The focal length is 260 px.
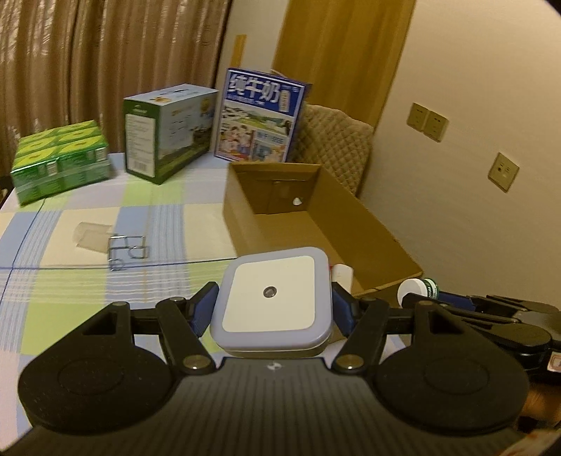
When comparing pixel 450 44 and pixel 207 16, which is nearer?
pixel 450 44

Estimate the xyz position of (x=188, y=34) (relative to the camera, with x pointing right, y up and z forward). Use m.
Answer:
(-0.480, 1.051, 1.124)

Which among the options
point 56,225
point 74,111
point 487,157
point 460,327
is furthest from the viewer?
point 74,111

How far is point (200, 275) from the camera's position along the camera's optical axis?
42.2cm

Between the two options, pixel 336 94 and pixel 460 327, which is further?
pixel 336 94

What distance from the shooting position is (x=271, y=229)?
1.828ft

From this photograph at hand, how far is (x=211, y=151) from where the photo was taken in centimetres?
80.5

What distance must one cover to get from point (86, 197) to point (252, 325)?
58.5 cm

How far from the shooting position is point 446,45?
0.598 m

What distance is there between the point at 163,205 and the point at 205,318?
48.5cm

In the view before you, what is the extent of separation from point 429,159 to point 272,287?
881mm

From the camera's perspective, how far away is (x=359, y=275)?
482 mm

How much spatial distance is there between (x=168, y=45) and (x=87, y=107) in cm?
57.7

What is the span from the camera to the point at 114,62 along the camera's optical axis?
41.86 inches

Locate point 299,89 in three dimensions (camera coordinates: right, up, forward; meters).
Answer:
(0.064, 0.337, 0.602)

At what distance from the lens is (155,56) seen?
1.132 metres

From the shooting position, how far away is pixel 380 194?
100.6 cm

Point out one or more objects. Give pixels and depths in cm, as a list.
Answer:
- green-white box (168, 132): 55.2 cm
- green carton pack (60, 160): 43.7 cm
- open cardboard box (354, 200): 47.7 cm
- blue milk box (261, 116): 66.8 cm
